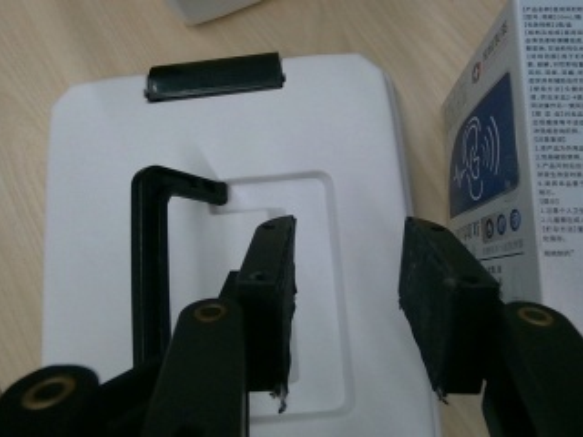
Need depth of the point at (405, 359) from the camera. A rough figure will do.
I'd say 170 millimeters.
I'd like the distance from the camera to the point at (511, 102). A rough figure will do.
Around 133 millimeters.
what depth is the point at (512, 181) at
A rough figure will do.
Approximately 131 millimeters.
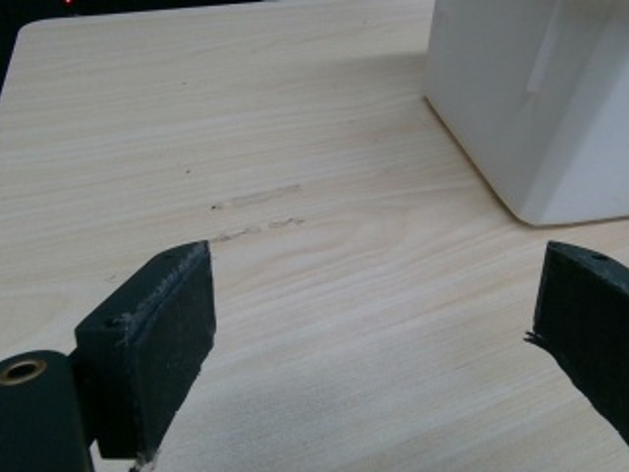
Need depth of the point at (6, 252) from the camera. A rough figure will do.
I'd say 215 millimeters.
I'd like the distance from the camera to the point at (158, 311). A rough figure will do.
Around 74 millimeters.
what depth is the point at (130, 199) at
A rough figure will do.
Approximately 241 millimeters.
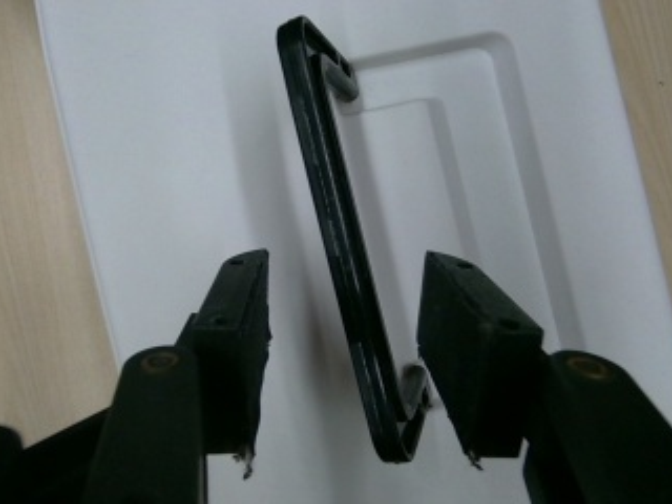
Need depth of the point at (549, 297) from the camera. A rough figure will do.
I'd say 152 millimeters.
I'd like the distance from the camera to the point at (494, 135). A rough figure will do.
Around 149 millimeters.
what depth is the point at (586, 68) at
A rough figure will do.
Approximately 148 millimeters.
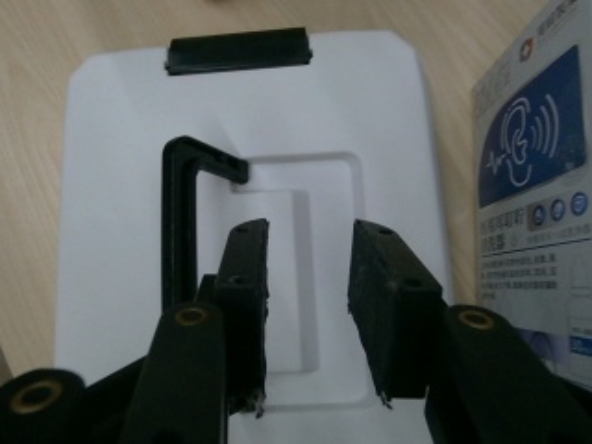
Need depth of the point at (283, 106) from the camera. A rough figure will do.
I'd say 184 millimeters.
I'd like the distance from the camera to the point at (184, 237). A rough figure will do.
Around 137 millimeters.
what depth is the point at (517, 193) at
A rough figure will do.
Approximately 167 millimeters.
